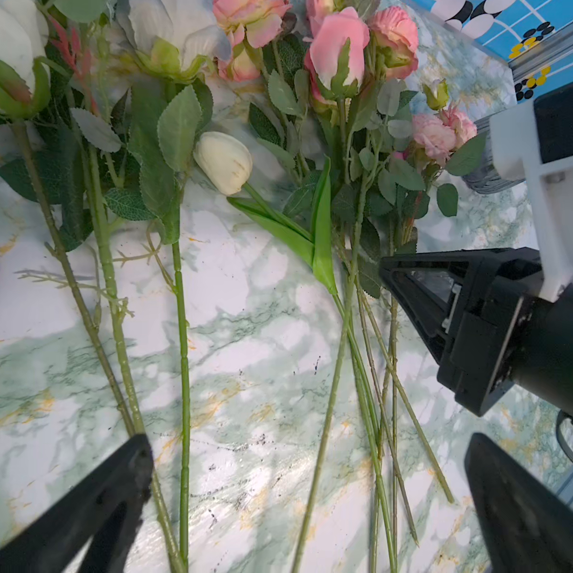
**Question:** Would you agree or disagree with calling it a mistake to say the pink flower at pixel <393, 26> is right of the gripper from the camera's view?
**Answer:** disagree

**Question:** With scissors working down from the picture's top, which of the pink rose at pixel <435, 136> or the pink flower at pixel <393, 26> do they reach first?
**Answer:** the pink flower

